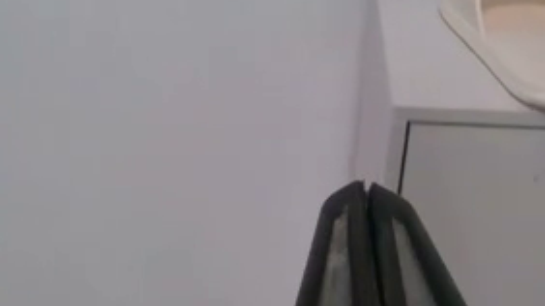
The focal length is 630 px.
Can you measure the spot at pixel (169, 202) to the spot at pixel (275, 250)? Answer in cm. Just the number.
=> 12.7
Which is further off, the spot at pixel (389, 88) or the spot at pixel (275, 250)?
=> spot at pixel (275, 250)
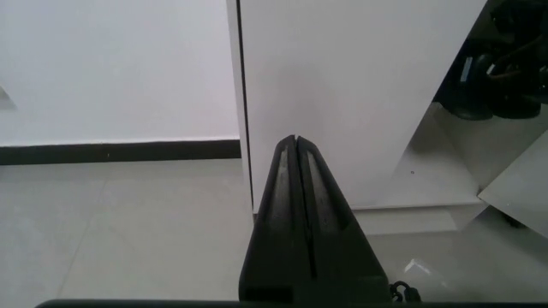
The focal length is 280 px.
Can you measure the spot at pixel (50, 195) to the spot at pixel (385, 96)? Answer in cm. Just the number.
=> 71.2
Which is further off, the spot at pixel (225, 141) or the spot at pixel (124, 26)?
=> spot at pixel (225, 141)
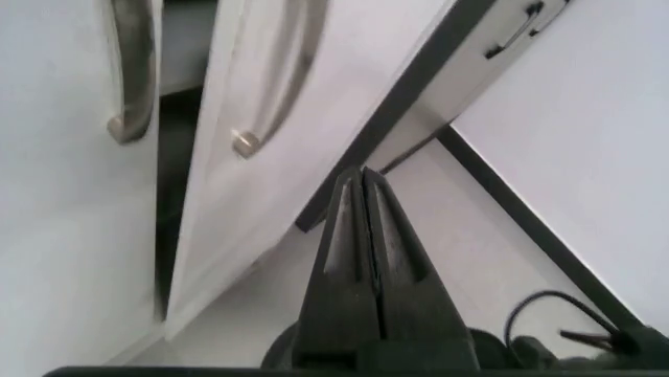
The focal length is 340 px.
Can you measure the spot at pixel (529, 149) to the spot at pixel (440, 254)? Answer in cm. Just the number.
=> 51.1
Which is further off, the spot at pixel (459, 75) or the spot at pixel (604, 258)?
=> spot at pixel (604, 258)
